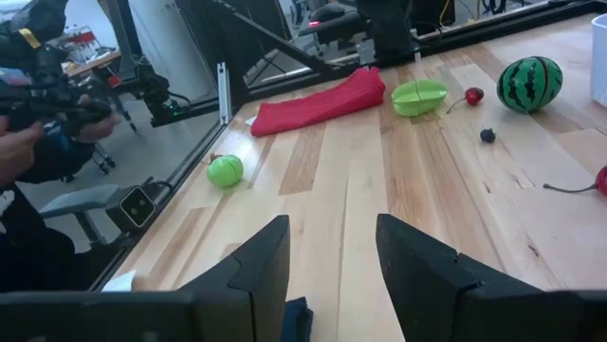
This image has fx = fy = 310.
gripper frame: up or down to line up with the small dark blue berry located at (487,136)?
down

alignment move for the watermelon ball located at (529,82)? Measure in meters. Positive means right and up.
[0.239, 0.031]

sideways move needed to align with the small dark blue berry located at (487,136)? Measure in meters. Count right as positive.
0.193

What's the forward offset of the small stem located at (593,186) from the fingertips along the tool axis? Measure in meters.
0.140

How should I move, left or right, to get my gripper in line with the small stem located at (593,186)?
right

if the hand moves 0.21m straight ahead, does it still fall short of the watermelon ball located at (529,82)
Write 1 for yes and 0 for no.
1

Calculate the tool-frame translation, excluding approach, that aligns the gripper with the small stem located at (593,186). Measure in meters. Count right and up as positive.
[0.230, -0.045]

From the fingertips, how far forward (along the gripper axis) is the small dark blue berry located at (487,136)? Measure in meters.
0.241

